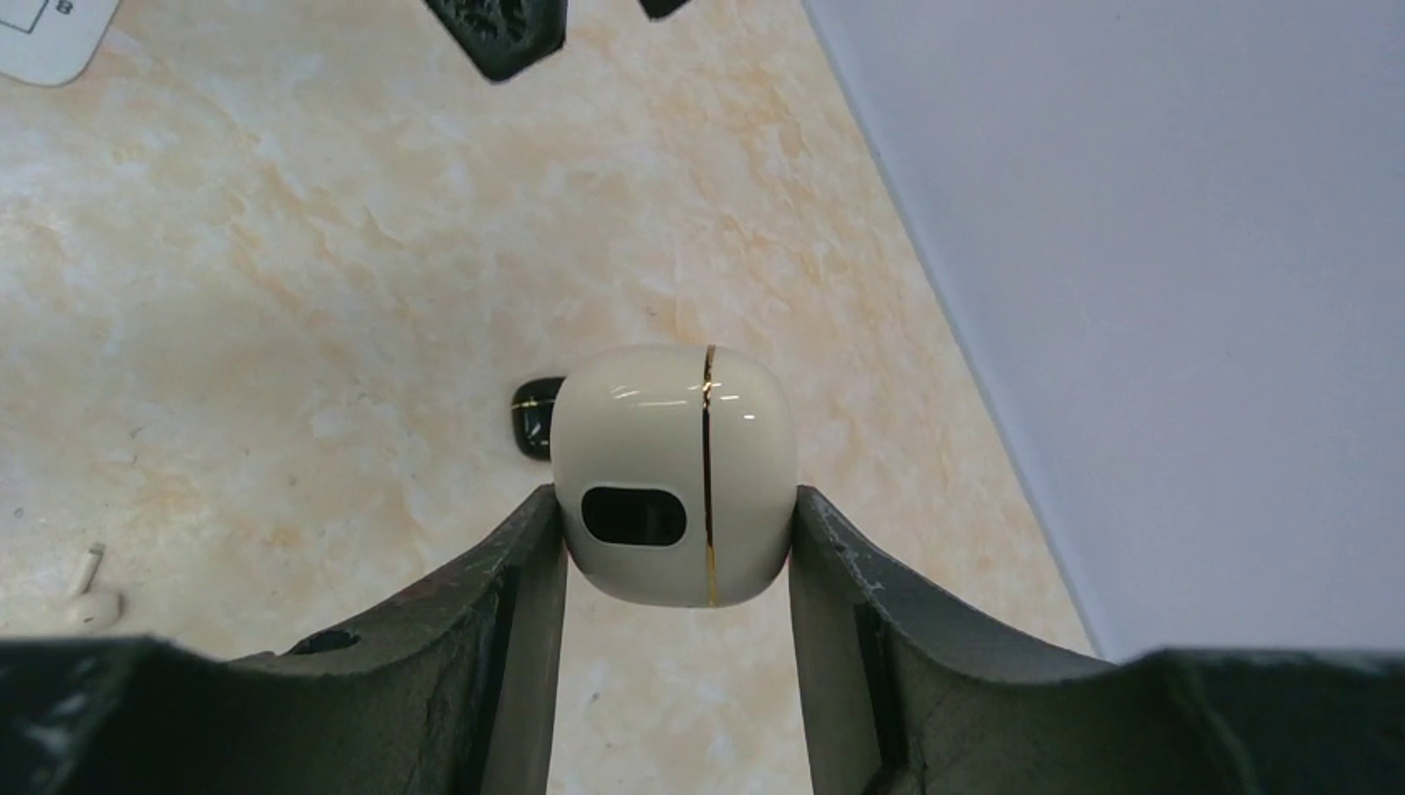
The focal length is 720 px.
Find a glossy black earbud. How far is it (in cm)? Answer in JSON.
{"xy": [534, 416], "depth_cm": 36.8}
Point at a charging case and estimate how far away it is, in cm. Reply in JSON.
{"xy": [671, 479], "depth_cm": 12.2}
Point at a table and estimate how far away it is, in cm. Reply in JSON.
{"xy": [332, 249], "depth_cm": 35.2}
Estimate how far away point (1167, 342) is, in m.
0.508
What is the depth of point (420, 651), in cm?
6.8
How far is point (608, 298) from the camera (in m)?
0.430
